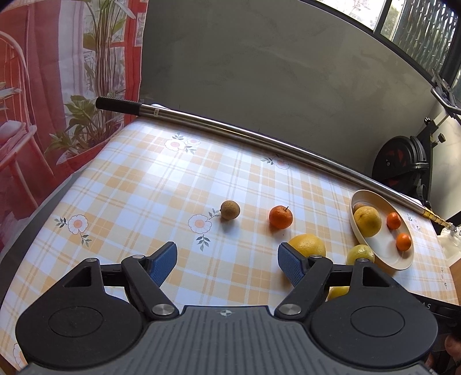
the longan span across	1.1 inches
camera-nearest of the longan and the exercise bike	The longan
